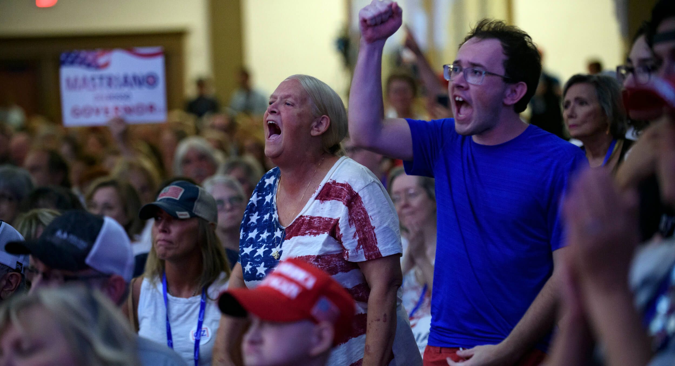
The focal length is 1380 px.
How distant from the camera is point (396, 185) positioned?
25.0ft

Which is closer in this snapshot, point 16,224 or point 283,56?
point 16,224

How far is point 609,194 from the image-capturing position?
2004mm

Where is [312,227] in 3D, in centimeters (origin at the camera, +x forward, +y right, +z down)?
(471, -9, 15)

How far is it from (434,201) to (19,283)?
2.92 m

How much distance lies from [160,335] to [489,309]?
2117 mm

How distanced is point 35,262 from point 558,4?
19.7 m

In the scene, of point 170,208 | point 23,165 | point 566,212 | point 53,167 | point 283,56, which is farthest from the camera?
point 283,56

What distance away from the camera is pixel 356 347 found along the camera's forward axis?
4.70 meters

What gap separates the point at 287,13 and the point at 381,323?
22.2m

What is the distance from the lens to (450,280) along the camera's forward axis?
4375mm

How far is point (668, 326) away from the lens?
8.32 ft

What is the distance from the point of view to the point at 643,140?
2902 mm

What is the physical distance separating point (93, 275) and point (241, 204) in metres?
3.88

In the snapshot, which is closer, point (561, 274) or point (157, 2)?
point (561, 274)

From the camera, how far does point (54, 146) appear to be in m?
15.0

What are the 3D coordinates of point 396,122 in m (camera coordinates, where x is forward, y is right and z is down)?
(4.64, 0.20, -0.20)

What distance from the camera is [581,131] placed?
6262 mm

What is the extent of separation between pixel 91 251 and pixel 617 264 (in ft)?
8.96

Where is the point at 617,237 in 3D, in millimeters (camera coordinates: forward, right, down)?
(1992, 405, 79)

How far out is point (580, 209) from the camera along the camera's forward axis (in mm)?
2008

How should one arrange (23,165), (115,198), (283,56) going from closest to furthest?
(115,198), (23,165), (283,56)

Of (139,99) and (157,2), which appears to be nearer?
(139,99)
